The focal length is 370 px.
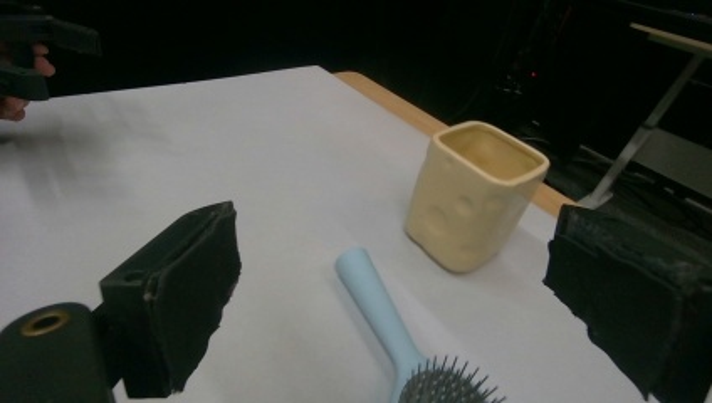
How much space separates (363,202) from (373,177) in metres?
0.05

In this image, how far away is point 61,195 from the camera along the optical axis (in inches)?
13.36

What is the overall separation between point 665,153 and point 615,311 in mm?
1783

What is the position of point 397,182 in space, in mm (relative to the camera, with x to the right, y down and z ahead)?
(50, -23, 442)

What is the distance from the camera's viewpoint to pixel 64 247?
29.7 centimetres

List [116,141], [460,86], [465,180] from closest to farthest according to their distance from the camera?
[465,180] < [116,141] < [460,86]

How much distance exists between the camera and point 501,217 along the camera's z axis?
29.6 cm

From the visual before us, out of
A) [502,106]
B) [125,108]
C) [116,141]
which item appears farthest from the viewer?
[502,106]

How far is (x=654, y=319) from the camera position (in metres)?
0.06

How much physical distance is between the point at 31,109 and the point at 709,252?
2154 millimetres

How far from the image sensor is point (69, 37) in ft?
1.15

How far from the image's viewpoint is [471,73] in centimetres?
157.0

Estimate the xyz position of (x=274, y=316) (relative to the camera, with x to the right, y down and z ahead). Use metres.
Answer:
(-0.062, 0.089, 0.280)

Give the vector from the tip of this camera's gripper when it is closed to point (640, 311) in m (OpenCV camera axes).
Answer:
(0.043, 0.013, -0.047)

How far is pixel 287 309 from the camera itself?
28.6 cm

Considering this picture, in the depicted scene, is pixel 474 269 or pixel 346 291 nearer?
pixel 346 291

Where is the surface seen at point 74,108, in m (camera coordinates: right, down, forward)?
(-0.353, -0.116, 0.455)

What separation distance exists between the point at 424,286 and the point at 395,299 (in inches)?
1.29

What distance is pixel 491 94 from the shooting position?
1.66 m

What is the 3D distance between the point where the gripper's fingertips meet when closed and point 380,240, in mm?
251

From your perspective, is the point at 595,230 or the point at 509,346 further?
the point at 509,346

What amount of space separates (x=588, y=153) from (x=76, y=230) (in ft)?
7.02

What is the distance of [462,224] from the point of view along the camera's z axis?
11.97 inches

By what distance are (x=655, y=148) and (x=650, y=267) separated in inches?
70.24

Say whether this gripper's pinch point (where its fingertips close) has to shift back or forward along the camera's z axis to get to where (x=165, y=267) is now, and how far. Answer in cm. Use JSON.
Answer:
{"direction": "back", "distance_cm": 4.9}

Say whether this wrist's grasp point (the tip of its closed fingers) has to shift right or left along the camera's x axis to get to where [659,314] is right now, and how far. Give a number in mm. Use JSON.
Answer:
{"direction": "right", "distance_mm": 43}

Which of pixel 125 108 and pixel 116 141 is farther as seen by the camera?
pixel 125 108
